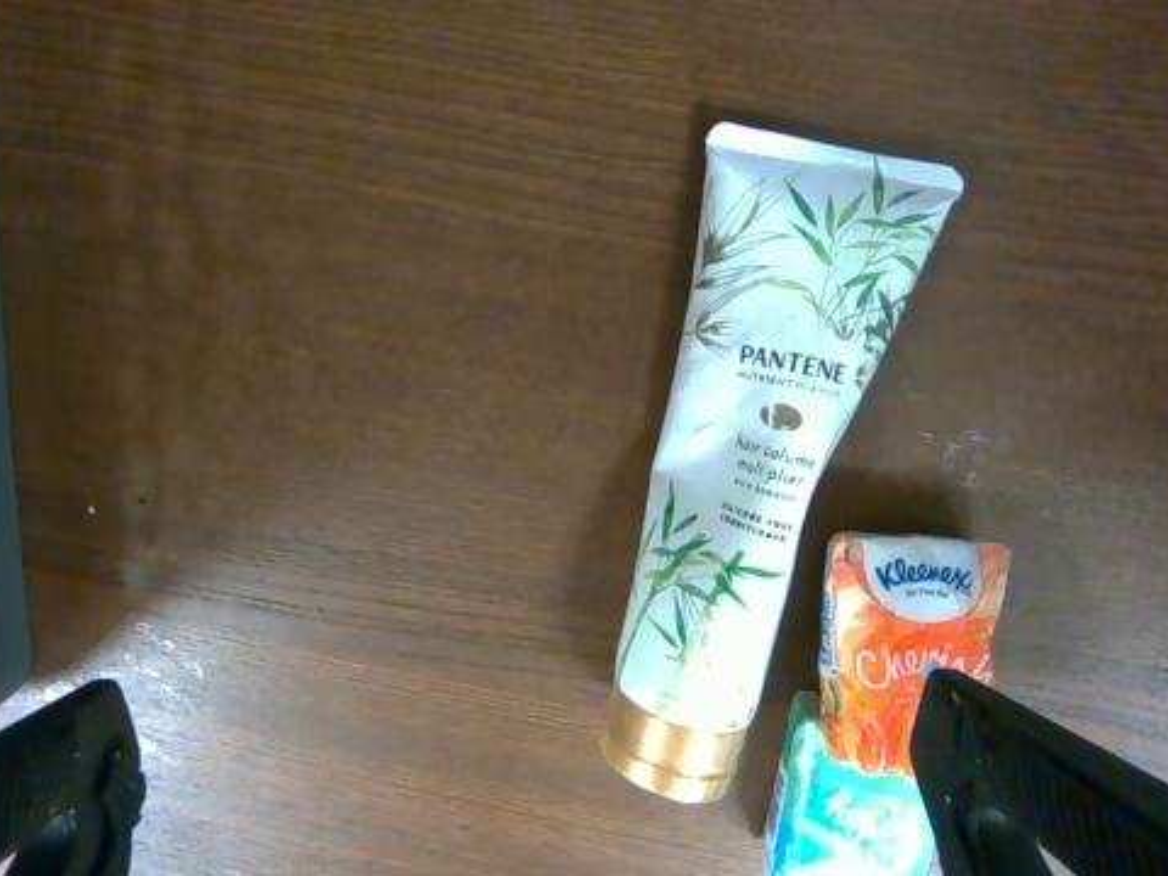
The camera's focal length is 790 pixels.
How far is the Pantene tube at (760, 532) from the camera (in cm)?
25.2
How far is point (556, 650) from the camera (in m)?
0.304
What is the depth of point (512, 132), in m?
0.260
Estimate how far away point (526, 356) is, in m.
0.278
